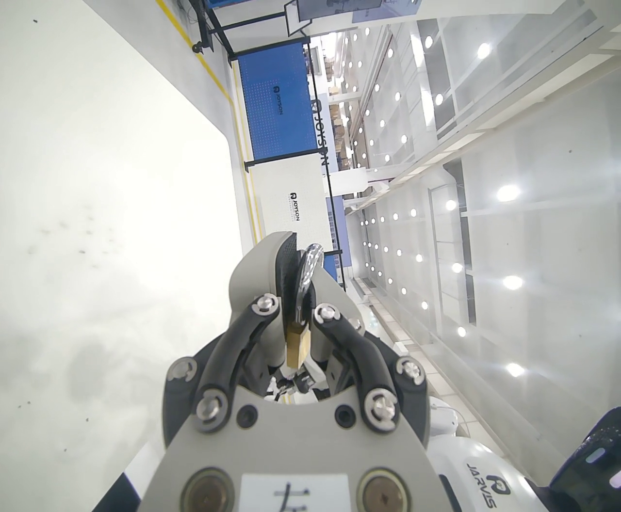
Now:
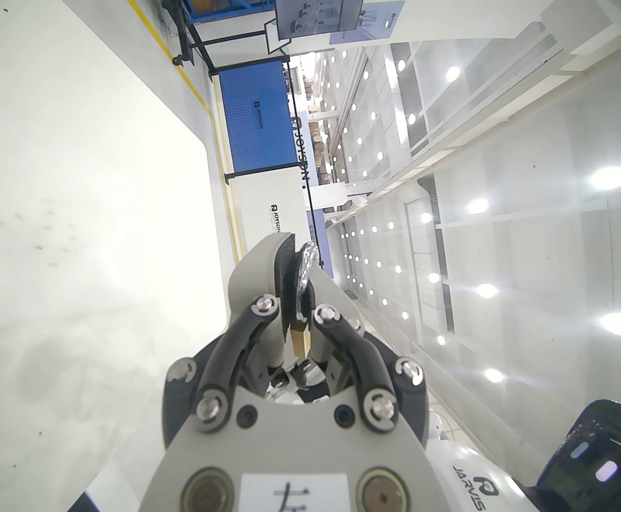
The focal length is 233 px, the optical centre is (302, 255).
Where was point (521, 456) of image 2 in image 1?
[538, 452]
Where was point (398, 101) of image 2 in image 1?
[424, 80]
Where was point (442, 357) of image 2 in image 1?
[462, 349]
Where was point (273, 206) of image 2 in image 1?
[293, 194]
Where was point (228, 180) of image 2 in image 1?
[248, 168]
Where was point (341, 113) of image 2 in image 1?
[363, 94]
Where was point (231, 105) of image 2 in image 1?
[250, 91]
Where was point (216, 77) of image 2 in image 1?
[235, 62]
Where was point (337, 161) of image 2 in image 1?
[358, 145]
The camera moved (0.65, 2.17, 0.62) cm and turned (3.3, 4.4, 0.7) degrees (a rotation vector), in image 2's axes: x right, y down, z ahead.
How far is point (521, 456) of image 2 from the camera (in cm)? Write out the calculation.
In image 1: (538, 452)
Lens distortion: too large to triangulate
Estimated depth ≈ 348.4 cm
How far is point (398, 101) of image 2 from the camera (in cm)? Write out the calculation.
In image 1: (424, 80)
Lens distortion: too large to triangulate
Estimated depth ≈ 505.9 cm
